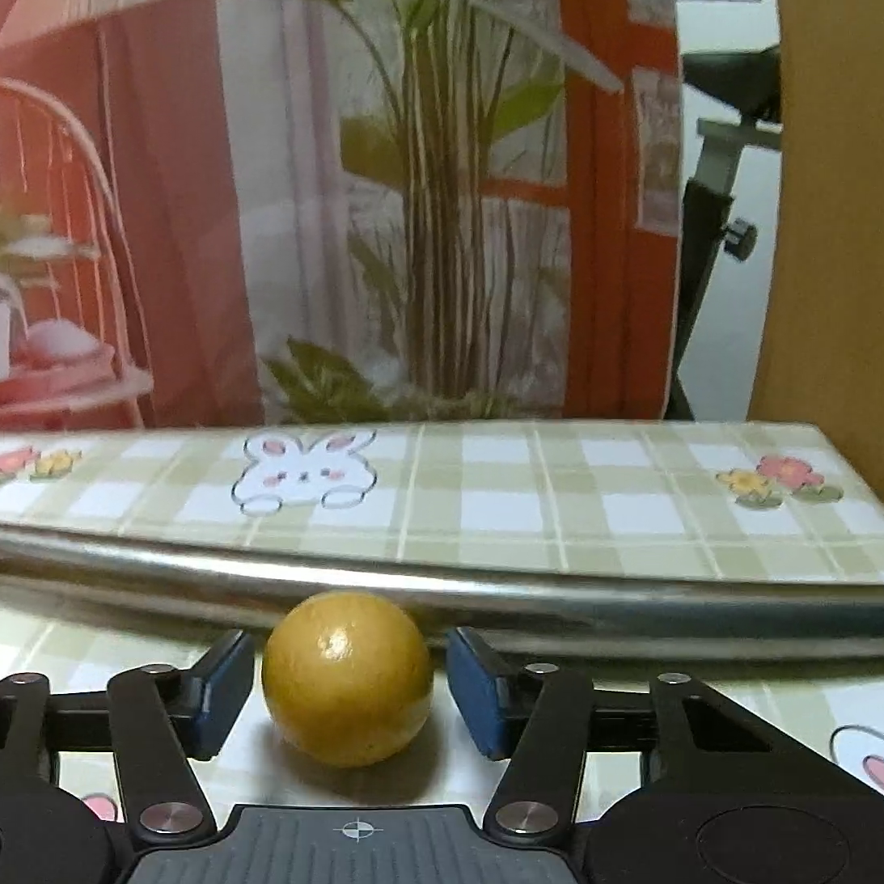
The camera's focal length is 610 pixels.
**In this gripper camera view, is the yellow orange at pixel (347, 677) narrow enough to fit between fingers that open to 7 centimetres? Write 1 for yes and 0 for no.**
1

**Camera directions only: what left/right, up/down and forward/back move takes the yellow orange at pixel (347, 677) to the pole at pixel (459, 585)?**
3.4 centimetres to the right, then 1.6 centimetres up, then 4.1 centimetres forward

